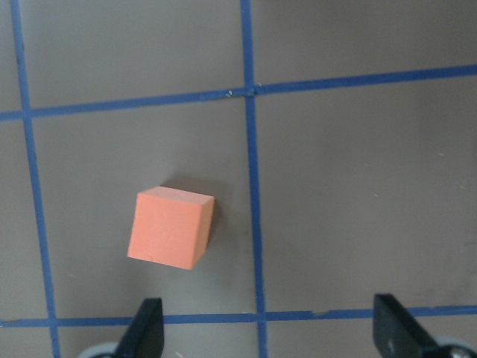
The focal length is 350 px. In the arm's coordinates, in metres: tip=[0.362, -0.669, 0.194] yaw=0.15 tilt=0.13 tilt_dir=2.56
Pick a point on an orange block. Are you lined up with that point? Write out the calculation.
Orange block: at (173, 218)
Spot straight below the gripper: (272, 232)
Gap right in the picture ≈ -0.086 m
Gap up in the picture ≈ 0.024 m
Picture right, in the arm's axes = (cos(yaw), sin(yaw)) = (cos(0.15), sin(0.15)) = (0.989, 0.149)
Picture up, in the arm's axes = (-sin(yaw), cos(yaw)) = (-0.149, 0.989)
Move = gap right · picture right + gap up · picture up = -0.086 · (0.989, 0.149) + 0.024 · (-0.149, 0.989) = (-0.089, 0.011) m
New position = tip + move = (0.362, -0.669) + (-0.089, 0.011) = (0.273, -0.658) m
Distance to move = √((-0.089)² + 0.011²) = 0.090 m
Lined up (within 0.02 m)? 0.090 ≥ 0.02, so no
